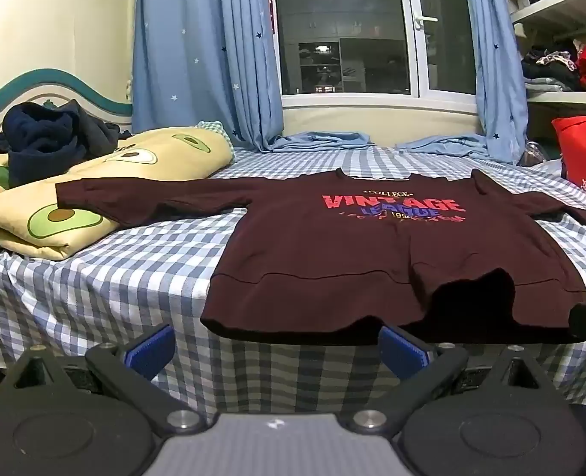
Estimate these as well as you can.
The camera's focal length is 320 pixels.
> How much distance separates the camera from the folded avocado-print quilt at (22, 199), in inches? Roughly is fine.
18 in.
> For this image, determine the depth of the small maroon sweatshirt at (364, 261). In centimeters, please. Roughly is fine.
34 cm.
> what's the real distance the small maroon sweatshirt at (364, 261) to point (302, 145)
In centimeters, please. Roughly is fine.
133 cm.
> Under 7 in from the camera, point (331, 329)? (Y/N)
N.
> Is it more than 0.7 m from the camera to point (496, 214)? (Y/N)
N.
